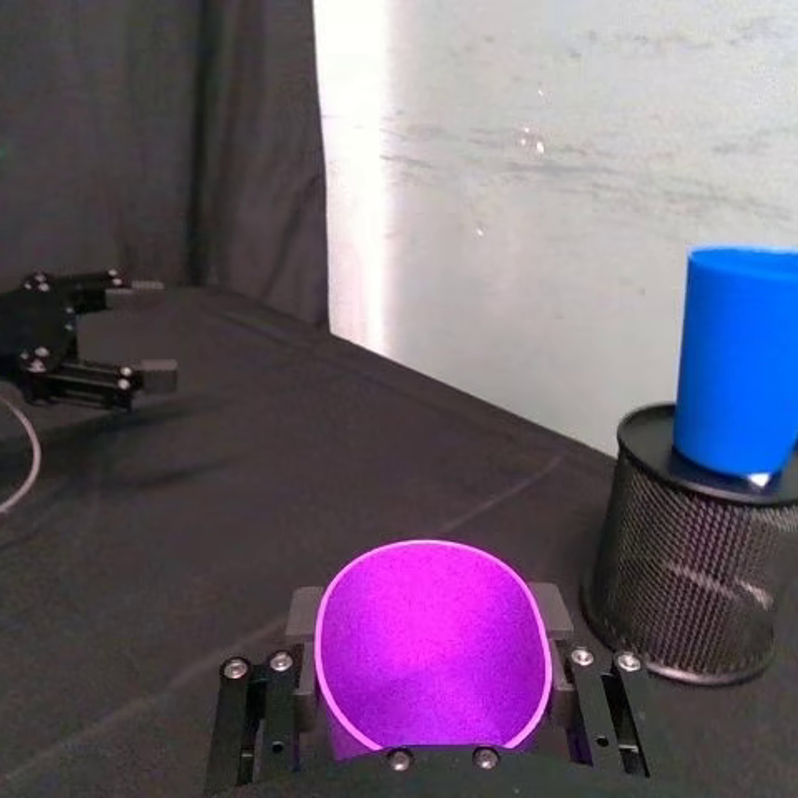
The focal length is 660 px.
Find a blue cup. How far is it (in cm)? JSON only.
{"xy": [768, 315], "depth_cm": 23.0}
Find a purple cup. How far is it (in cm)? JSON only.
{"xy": [433, 647], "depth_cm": 16.7}
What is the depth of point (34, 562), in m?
0.351
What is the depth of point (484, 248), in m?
0.878
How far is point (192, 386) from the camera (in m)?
0.573
